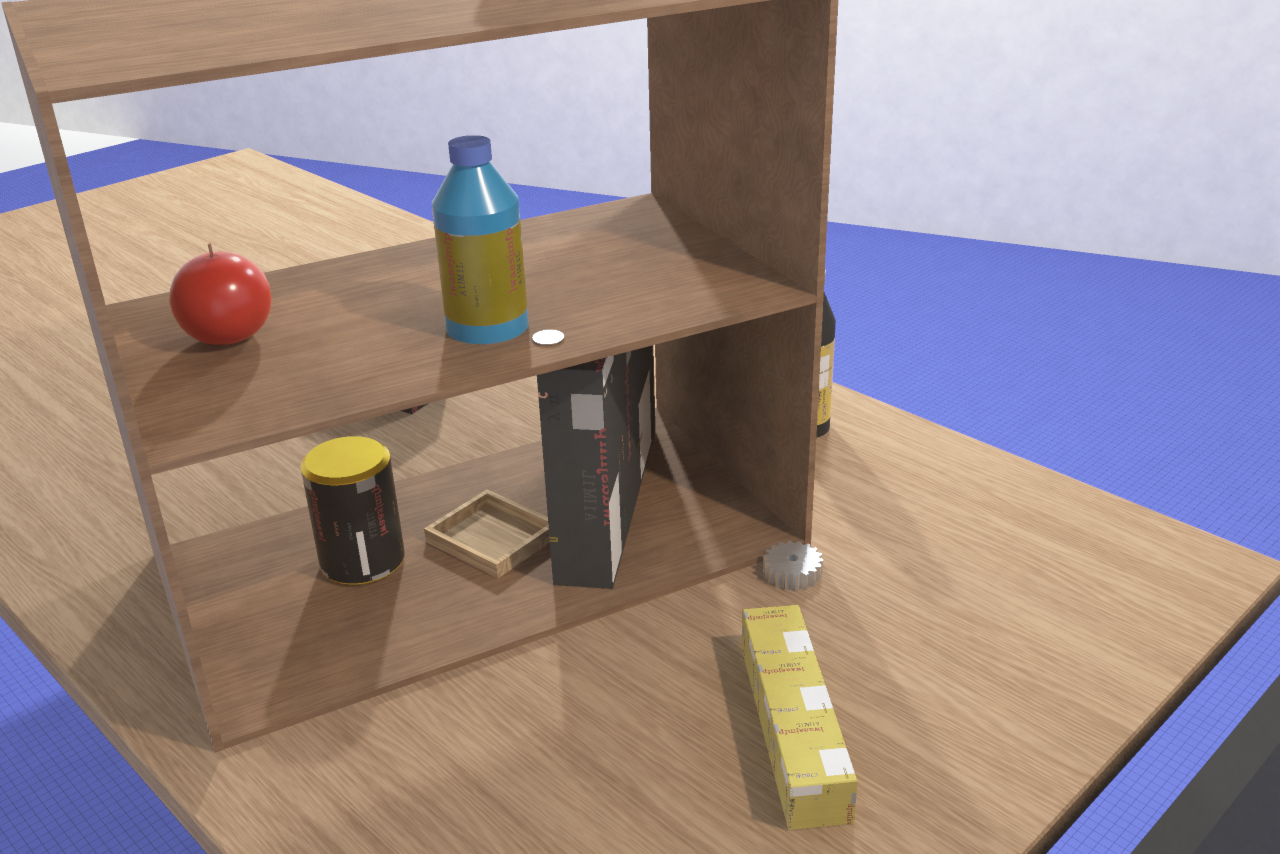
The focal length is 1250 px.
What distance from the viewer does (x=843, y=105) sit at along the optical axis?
3.973m

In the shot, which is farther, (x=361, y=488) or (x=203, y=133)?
(x=203, y=133)

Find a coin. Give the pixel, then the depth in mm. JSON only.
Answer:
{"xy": [548, 338], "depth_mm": 933}

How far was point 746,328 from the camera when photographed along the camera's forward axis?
3.635 feet

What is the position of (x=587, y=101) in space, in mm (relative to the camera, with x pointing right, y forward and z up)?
(-182, 4320, 1127)

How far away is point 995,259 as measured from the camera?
12.681 feet

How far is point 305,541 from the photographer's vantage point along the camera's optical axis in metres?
1.133

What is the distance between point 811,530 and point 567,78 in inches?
136.81

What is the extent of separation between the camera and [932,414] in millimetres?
3049

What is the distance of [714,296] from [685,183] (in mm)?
188

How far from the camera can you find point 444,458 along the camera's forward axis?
1.263 m

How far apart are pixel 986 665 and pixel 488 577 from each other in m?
0.419

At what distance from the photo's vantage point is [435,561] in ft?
3.611

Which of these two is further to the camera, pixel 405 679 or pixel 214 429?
pixel 405 679

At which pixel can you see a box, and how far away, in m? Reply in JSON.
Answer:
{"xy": [595, 460], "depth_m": 0.995}

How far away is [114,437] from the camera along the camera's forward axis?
4.327 feet

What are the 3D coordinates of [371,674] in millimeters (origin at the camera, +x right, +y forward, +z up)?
(-210, 974, -193)

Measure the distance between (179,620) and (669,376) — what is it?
0.578 meters

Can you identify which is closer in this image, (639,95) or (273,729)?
(273,729)
